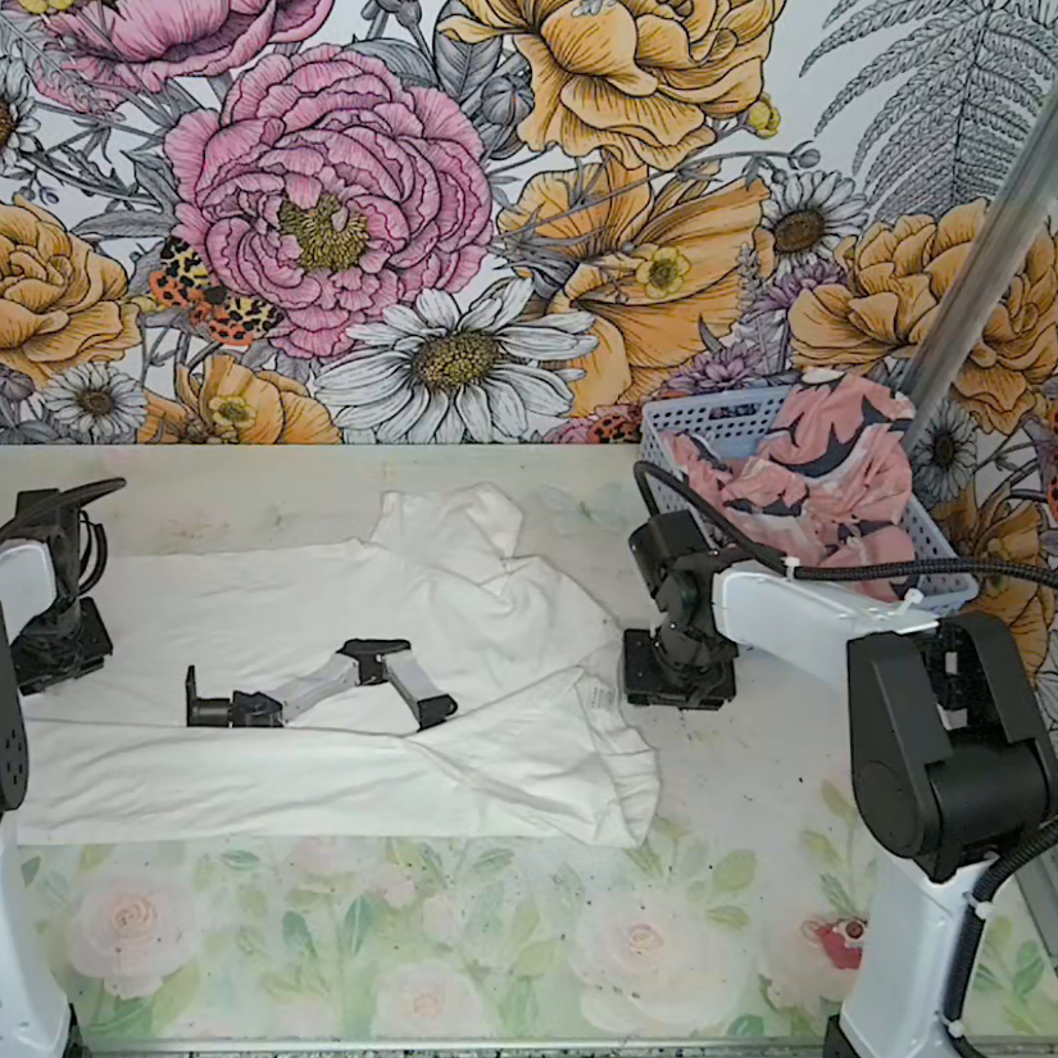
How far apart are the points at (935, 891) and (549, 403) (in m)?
0.77
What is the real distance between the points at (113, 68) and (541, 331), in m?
0.53
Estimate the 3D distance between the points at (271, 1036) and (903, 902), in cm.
50.3
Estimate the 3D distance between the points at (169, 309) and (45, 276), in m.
0.14
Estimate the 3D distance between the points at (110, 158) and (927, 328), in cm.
93.4
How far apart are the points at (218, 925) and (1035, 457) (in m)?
0.94
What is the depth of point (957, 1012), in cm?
60.5
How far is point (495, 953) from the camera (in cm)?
85.1
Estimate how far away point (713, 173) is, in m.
1.00
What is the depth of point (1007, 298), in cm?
105.3
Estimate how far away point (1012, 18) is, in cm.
87.9
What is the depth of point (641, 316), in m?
1.12
